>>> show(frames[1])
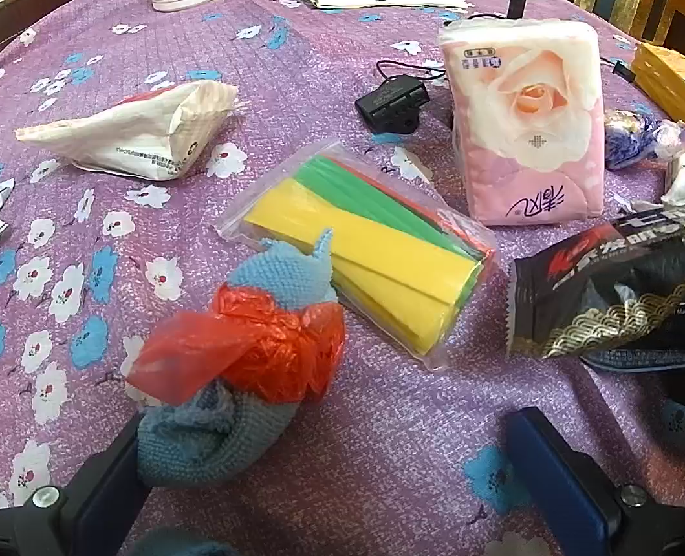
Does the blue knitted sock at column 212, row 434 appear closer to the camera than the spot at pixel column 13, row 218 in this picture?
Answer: yes
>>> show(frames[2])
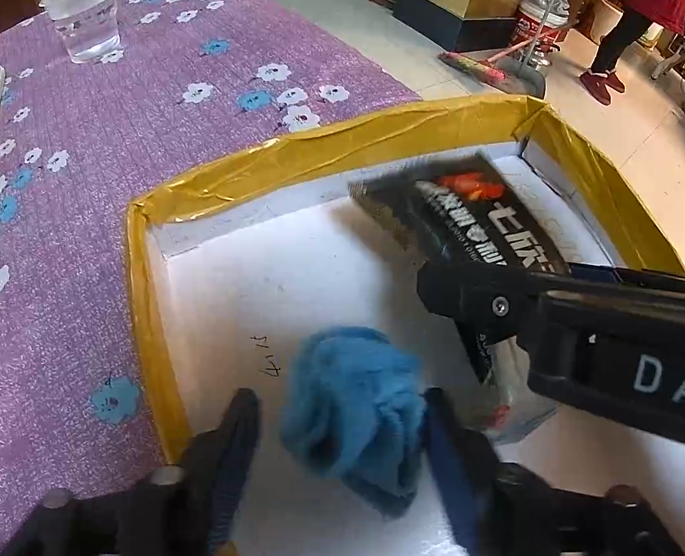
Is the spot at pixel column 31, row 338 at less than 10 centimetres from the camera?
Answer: no
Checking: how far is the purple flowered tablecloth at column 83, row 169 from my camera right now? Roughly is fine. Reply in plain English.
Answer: The purple flowered tablecloth at column 83, row 169 sits 21 centimetres from the camera.
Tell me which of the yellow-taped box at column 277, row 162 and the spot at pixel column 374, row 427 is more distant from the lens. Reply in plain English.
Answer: Between the spot at pixel column 374, row 427 and the yellow-taped box at column 277, row 162, the one that lies farther from the camera is the yellow-taped box at column 277, row 162.
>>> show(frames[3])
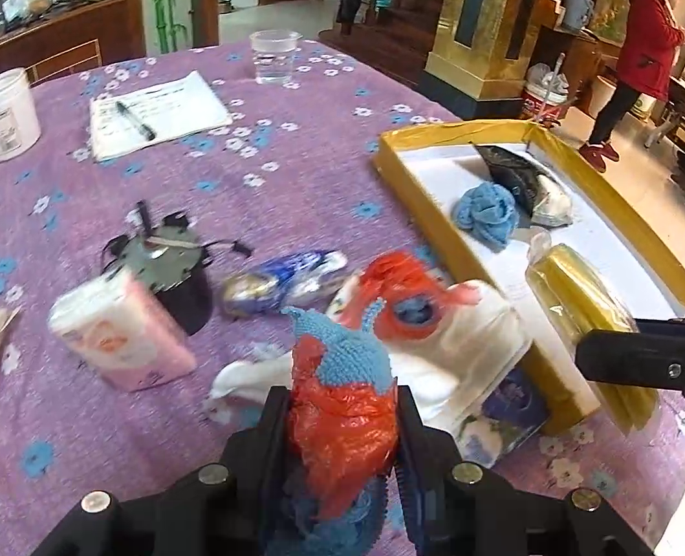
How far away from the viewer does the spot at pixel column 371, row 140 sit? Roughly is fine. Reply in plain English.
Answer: The spot at pixel column 371, row 140 appears at a camera distance of 45 centimetres.
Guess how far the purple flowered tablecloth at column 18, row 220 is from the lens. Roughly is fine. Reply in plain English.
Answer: The camera sees the purple flowered tablecloth at column 18, row 220 at a depth of 31 centimetres.
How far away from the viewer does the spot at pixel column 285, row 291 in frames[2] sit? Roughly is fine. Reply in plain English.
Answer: In camera coordinates, the spot at pixel column 285, row 291 in frames[2] has a depth of 18 centimetres.
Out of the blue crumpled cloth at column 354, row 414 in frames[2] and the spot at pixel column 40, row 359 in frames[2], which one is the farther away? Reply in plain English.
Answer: Of the two, the blue crumpled cloth at column 354, row 414 in frames[2] and the spot at pixel column 40, row 359 in frames[2], the farther is the spot at pixel column 40, row 359 in frames[2].
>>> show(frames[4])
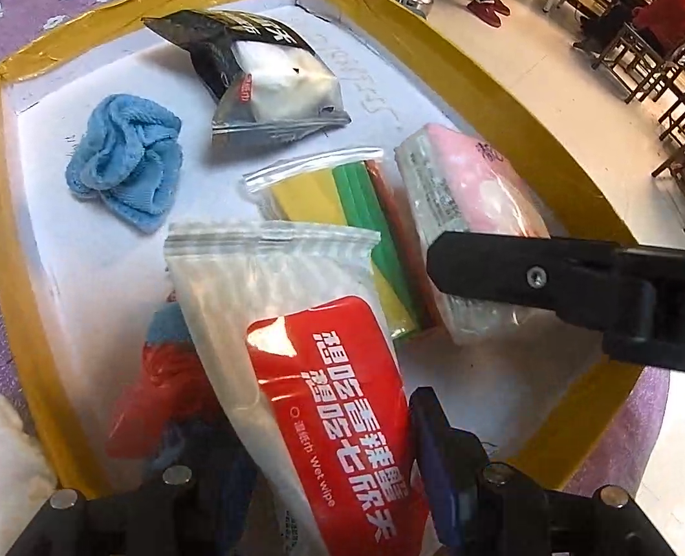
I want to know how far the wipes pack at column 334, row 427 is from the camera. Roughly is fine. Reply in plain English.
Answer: The camera's distance to the wipes pack at column 334, row 427 comes out to 9 centimetres.
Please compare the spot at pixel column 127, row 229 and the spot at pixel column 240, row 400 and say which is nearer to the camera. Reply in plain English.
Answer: Depth-wise, of the spot at pixel column 127, row 229 and the spot at pixel column 240, row 400, the nearer is the spot at pixel column 240, row 400.
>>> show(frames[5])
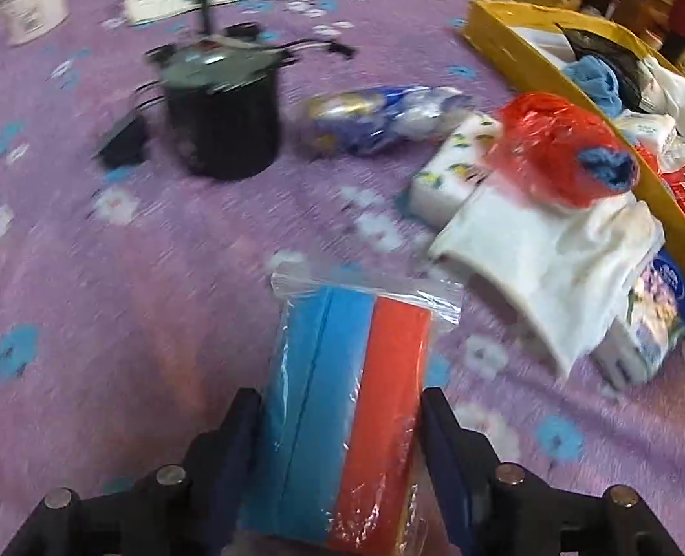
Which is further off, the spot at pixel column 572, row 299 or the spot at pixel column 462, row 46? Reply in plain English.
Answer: Ranking the spot at pixel column 572, row 299 and the spot at pixel column 462, row 46 by depth, the farther comes out as the spot at pixel column 462, row 46.
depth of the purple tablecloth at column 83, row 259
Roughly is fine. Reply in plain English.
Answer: The range from the camera to the purple tablecloth at column 83, row 259 is 15 centimetres.
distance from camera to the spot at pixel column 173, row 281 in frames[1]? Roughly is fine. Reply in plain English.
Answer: The z-distance from the camera to the spot at pixel column 173, row 281 in frames[1] is 14 centimetres.
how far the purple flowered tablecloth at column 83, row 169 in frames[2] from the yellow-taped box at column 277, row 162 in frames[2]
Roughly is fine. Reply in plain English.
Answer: The real-world distance between the purple flowered tablecloth at column 83, row 169 in frames[2] and the yellow-taped box at column 277, row 162 in frames[2] is approximately 14 centimetres.
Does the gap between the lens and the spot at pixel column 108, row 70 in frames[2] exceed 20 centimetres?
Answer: yes
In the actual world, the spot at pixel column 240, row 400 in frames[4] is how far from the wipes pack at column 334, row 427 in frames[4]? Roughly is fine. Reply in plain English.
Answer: The real-world distance between the spot at pixel column 240, row 400 in frames[4] and the wipes pack at column 334, row 427 in frames[4] is approximately 2 centimetres.
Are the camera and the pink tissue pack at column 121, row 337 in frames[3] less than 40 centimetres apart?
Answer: yes
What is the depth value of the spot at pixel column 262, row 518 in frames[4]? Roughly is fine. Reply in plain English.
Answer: Relative to the camera, the spot at pixel column 262, row 518 in frames[4] sits at a depth of 12 centimetres.
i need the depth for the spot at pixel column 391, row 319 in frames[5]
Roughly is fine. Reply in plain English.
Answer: The spot at pixel column 391, row 319 in frames[5] is at a depth of 12 centimetres.
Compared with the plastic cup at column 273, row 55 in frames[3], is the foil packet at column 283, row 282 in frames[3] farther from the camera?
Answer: no
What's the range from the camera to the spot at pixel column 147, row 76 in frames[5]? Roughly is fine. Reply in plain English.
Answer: The scene depth at the spot at pixel column 147, row 76 in frames[5] is 23 centimetres.
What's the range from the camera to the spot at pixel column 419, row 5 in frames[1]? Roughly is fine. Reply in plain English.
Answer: The camera sees the spot at pixel column 419, row 5 in frames[1] at a depth of 34 centimetres.
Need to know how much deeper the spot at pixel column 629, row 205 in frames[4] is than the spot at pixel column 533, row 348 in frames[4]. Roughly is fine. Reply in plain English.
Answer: The range offset of the spot at pixel column 629, row 205 in frames[4] beyond the spot at pixel column 533, row 348 in frames[4] is 138 centimetres.
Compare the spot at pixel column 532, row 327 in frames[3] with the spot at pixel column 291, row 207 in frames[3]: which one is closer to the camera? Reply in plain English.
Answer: The spot at pixel column 532, row 327 in frames[3] and the spot at pixel column 291, row 207 in frames[3] differ in depth, and the closer of them is the spot at pixel column 532, row 327 in frames[3].
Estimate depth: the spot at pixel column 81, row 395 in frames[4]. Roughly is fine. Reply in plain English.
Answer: Looking through the camera, the spot at pixel column 81, row 395 in frames[4] is about 12 centimetres away.
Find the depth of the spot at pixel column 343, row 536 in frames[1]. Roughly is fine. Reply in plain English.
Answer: The distance from the camera to the spot at pixel column 343, row 536 in frames[1] is 9 centimetres.
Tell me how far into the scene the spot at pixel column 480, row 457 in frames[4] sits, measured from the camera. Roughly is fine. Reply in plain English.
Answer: The distance between the lens and the spot at pixel column 480, row 457 in frames[4] is 8 centimetres.
